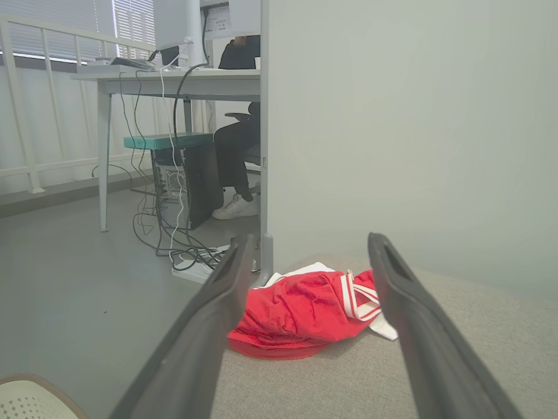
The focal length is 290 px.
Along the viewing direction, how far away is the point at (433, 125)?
687mm

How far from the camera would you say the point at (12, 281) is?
1271mm

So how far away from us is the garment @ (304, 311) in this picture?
341mm

